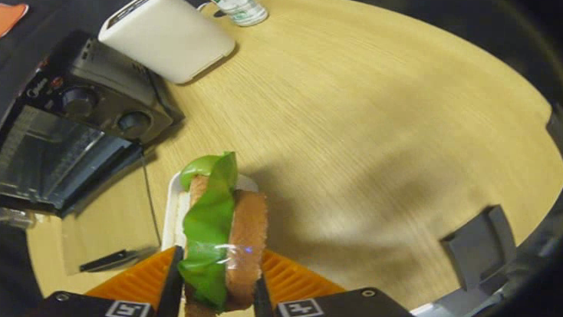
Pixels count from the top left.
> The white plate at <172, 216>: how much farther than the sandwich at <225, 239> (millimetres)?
90
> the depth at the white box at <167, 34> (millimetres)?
240
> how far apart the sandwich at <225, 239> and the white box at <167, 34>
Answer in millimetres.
269
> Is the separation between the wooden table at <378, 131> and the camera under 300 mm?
Yes
